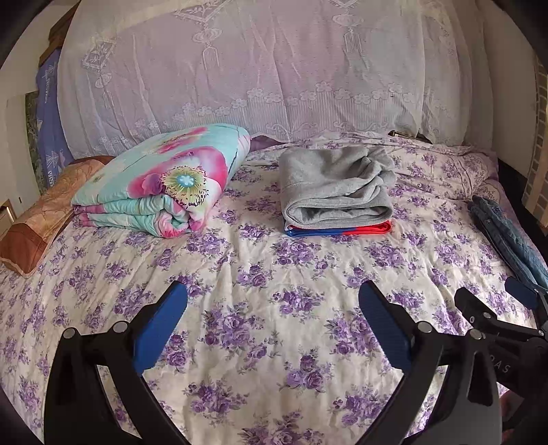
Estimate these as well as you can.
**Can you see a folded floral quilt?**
yep

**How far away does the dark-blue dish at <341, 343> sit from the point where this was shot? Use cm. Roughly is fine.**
not in this picture

